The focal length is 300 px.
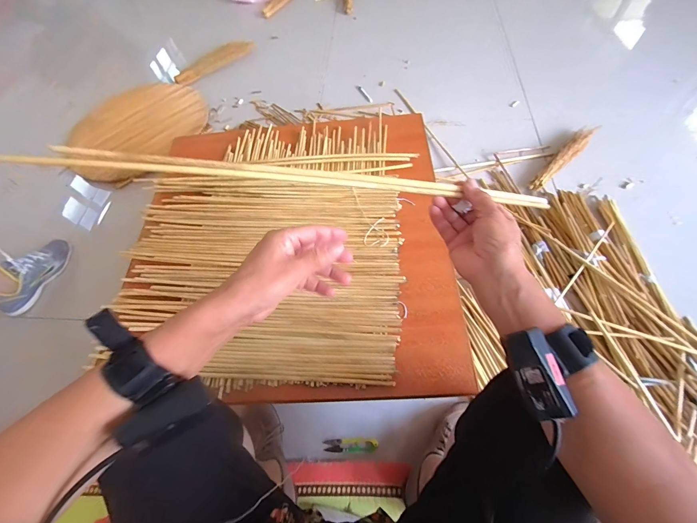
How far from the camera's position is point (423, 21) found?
1529 mm

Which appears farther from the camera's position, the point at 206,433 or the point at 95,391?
the point at 206,433

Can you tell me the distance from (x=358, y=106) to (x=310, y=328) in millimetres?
1032

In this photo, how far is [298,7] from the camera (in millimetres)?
1683

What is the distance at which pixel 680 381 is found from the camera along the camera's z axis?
0.701m

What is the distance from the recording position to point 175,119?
4.358 ft

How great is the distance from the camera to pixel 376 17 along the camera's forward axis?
1.560 m

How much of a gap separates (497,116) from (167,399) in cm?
133.6

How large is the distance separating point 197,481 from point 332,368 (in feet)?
0.780

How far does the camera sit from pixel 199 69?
1.451 m

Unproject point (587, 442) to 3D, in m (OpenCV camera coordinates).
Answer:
(0.203, 0.154, 0.258)

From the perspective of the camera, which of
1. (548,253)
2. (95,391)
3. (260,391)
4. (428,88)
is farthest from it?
(428,88)

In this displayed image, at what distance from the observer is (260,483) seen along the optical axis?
426mm

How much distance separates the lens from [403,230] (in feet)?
2.129

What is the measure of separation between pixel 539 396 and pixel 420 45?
1.617 metres

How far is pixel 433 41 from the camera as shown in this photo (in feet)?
4.699

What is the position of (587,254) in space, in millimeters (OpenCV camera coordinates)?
(651, -18, 828)

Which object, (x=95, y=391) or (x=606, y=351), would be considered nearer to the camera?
(x=95, y=391)

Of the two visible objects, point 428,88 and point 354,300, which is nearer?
point 354,300

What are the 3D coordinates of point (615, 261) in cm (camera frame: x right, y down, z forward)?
(71.7, 0.0, 81.7)

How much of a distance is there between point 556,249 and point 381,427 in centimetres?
68.1

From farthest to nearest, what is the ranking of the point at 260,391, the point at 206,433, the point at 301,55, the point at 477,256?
the point at 301,55 > the point at 260,391 > the point at 206,433 > the point at 477,256

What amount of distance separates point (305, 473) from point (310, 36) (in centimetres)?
182.4
